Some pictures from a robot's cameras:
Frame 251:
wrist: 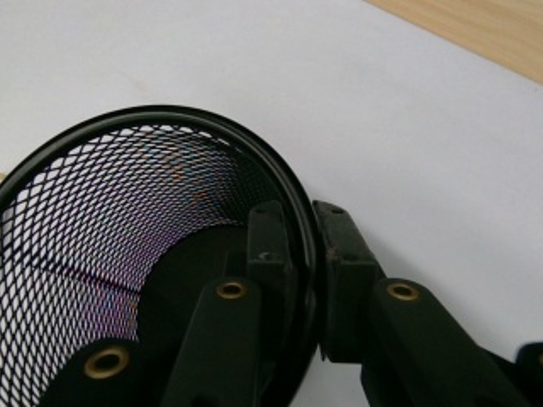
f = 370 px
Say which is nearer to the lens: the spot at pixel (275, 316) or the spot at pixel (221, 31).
Comparing the spot at pixel (275, 316) with the spot at pixel (221, 31), the nearer to the camera is the spot at pixel (275, 316).
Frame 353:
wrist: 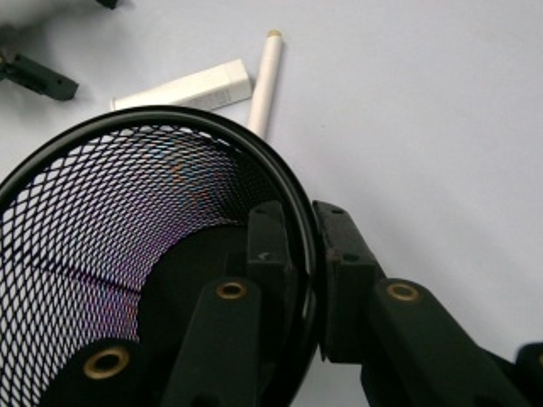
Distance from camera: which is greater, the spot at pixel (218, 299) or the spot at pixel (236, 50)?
When the spot at pixel (218, 299) and the spot at pixel (236, 50) are compared by camera distance, the farther is the spot at pixel (236, 50).
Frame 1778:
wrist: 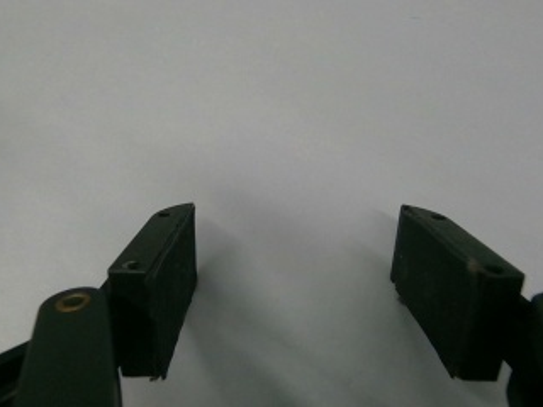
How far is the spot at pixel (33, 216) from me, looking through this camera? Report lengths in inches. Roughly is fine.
The range from the camera to the spot at pixel (33, 216) is 5 in.
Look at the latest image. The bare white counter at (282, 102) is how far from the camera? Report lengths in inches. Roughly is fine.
From the lens, the bare white counter at (282, 102) is about 6 in away.
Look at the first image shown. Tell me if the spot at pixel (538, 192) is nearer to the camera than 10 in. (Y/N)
Y
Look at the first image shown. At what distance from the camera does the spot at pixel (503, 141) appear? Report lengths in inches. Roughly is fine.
The z-distance from the camera to the spot at pixel (503, 141) is 8 in.
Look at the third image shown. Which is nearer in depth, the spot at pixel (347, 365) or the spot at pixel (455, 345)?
Comparing the spot at pixel (347, 365) with the spot at pixel (455, 345), the nearer to the camera is the spot at pixel (455, 345).
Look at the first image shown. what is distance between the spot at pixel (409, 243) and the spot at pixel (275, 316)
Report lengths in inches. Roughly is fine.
Between the spot at pixel (409, 243) and the spot at pixel (275, 316), the distance is 5 in.
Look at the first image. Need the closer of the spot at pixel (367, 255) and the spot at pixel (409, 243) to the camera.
Out of the spot at pixel (367, 255) and the spot at pixel (409, 243), closest to the camera is the spot at pixel (367, 255).
